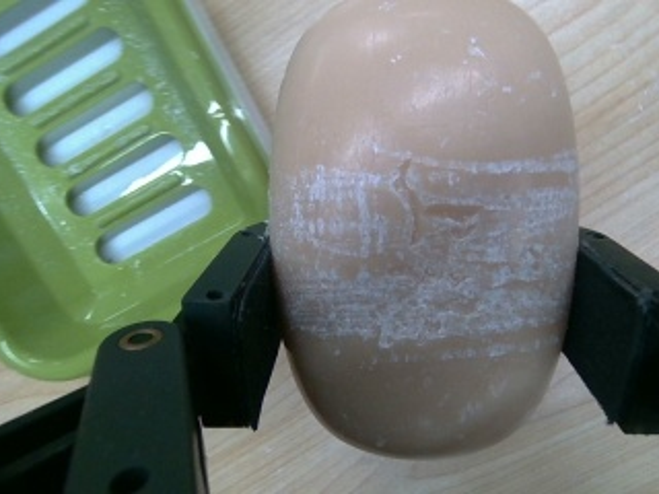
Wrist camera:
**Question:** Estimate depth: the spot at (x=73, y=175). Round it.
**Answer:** Roughly 15 cm.

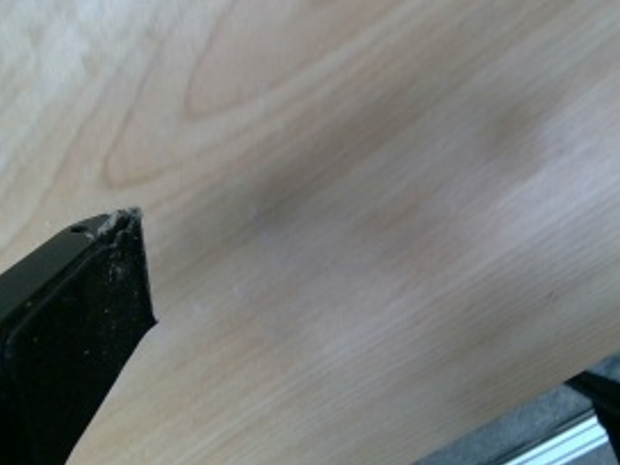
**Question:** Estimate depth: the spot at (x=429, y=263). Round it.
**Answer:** Roughly 12 cm.

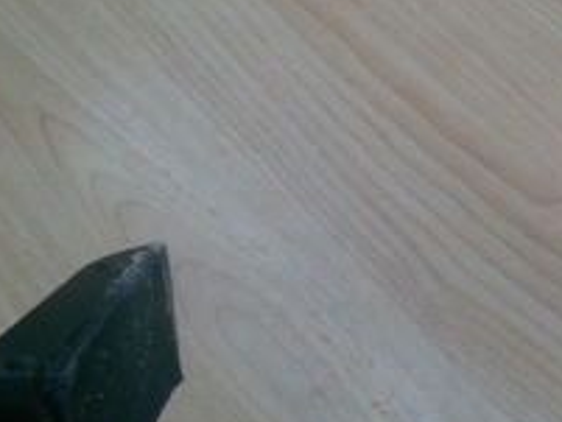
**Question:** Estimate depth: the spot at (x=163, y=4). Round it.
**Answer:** Roughly 27 cm.

